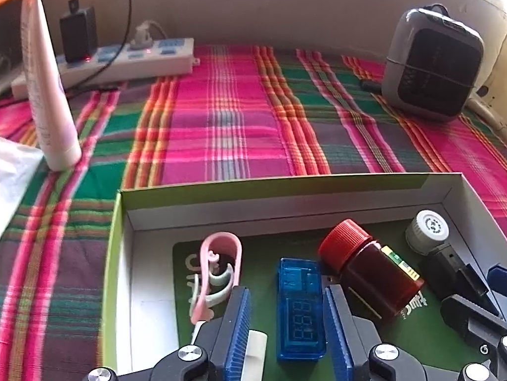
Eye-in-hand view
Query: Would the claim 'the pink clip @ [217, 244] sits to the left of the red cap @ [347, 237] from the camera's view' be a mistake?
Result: No
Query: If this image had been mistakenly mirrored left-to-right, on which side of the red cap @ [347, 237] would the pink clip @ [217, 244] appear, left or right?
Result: Right
